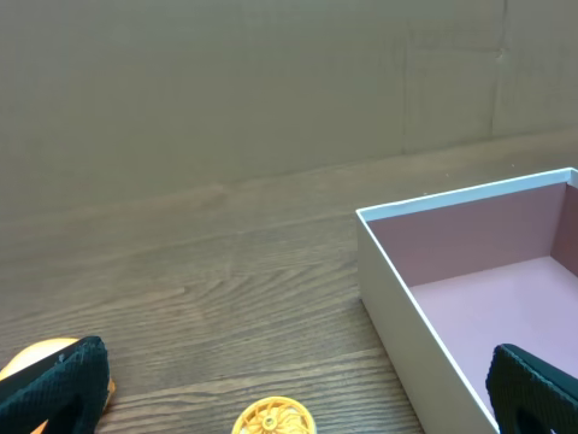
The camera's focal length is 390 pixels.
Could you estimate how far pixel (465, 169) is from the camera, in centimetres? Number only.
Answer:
54.5
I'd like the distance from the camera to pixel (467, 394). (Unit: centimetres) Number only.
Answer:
16.6
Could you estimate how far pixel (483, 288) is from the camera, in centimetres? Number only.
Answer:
33.5
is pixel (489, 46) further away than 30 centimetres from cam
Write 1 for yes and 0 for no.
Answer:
1
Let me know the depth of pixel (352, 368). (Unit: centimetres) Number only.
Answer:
28.8
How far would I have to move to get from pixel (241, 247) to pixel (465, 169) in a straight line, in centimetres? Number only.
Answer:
33.4
